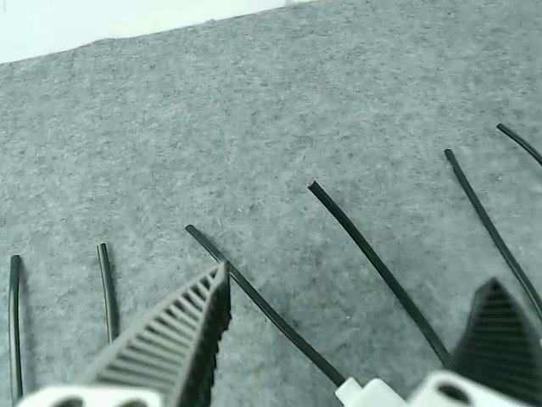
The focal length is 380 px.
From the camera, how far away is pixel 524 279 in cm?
19.8

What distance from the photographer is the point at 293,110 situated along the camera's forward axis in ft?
0.850

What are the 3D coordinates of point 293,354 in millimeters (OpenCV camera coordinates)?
(11, 75, 191)

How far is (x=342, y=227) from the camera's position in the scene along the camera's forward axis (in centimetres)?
22.0

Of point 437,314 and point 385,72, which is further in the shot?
point 385,72

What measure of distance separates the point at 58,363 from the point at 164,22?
256 millimetres

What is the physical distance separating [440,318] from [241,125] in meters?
0.165

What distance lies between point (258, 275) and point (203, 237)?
3.9 cm

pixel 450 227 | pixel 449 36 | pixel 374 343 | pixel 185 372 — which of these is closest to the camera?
pixel 185 372

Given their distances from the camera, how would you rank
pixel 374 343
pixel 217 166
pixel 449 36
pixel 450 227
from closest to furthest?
pixel 374 343, pixel 450 227, pixel 217 166, pixel 449 36

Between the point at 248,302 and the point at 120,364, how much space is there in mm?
126

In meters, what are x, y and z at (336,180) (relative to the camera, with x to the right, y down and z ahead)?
(0.040, -0.014, 0.234)

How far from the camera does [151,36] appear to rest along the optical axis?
11.91 inches

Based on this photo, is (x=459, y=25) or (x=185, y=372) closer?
(x=185, y=372)

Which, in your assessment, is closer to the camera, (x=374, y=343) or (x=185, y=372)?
(x=185, y=372)

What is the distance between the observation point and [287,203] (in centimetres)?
22.9

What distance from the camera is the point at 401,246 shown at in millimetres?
213

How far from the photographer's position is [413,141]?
0.242 m

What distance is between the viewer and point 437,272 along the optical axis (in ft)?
0.672

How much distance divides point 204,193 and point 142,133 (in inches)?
2.60

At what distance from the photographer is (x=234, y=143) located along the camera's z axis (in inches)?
9.87

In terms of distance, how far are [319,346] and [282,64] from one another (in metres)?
0.193

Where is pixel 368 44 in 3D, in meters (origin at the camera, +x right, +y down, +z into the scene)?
(0.071, -0.116, 0.282)
